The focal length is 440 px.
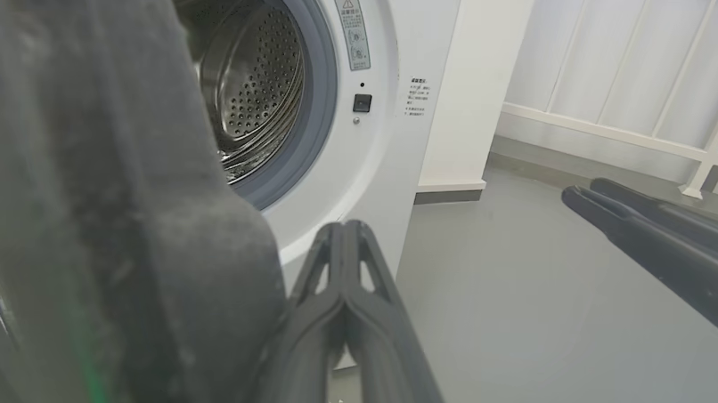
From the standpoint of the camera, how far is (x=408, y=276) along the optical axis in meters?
1.06

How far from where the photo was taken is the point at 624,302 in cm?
107.9

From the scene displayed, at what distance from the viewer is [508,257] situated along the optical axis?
1200mm

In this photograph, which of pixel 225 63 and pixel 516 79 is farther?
pixel 516 79

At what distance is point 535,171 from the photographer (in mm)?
1772

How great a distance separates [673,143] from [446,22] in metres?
1.66

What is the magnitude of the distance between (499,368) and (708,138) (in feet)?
4.88

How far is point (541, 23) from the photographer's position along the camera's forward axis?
176.5 cm

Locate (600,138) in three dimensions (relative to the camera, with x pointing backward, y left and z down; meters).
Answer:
(-1.837, -1.027, -0.271)

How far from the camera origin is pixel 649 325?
3.307ft

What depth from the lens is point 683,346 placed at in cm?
95.6

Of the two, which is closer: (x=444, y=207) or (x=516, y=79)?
(x=444, y=207)

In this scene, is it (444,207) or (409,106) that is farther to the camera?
(444,207)

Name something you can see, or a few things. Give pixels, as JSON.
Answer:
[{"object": "door", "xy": [64, 208]}]

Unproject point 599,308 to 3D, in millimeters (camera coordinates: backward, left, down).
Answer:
(-1044, -584, 260)

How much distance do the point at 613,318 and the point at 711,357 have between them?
0.21m

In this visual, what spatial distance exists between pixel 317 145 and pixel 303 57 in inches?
4.14

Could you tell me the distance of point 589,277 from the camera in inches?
45.79
